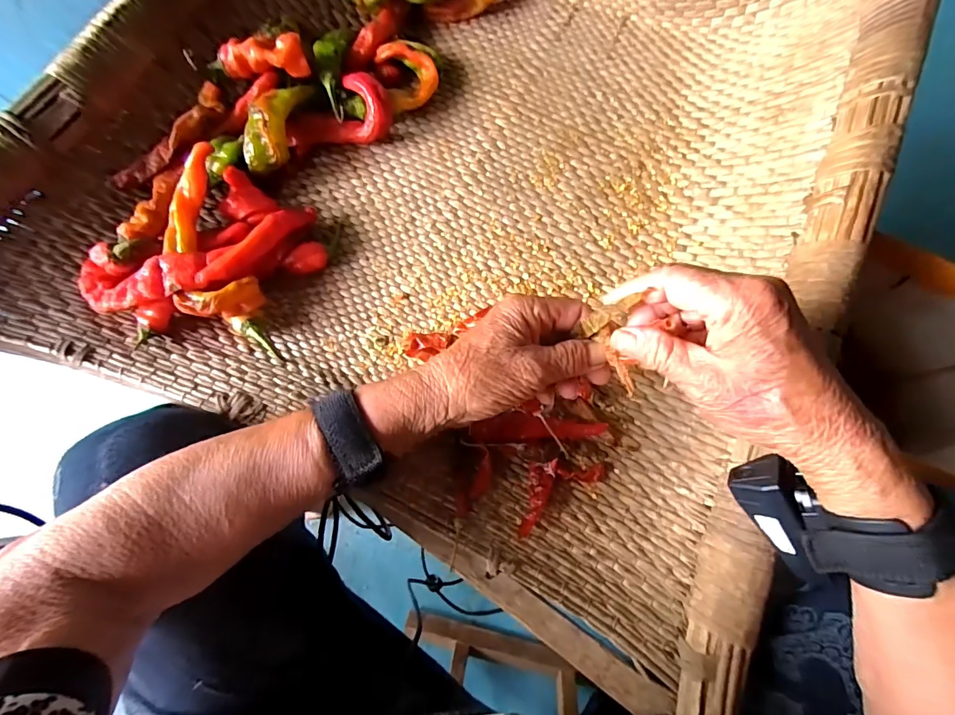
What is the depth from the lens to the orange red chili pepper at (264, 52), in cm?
36.7
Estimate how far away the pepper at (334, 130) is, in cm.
39.9
